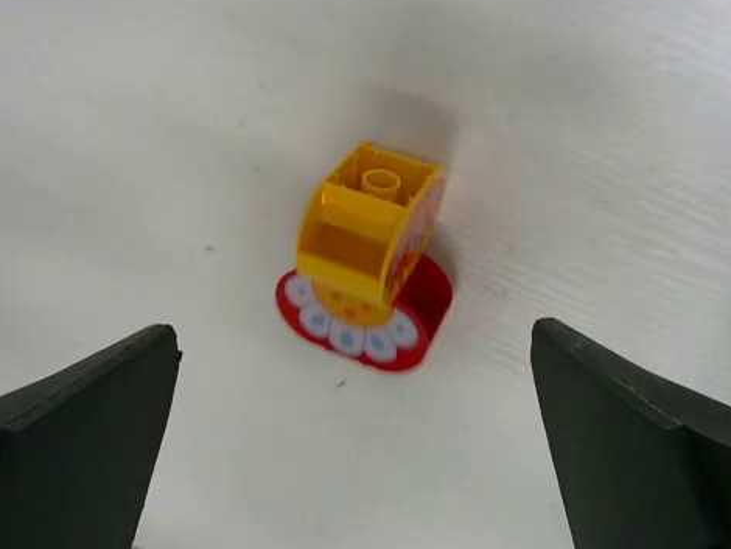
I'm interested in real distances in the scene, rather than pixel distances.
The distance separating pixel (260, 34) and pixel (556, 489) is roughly 22.6 centimetres.
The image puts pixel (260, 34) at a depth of 24.2 centimetres.
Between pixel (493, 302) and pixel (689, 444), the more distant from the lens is pixel (493, 302).
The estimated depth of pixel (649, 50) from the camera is 19.7 centimetres.
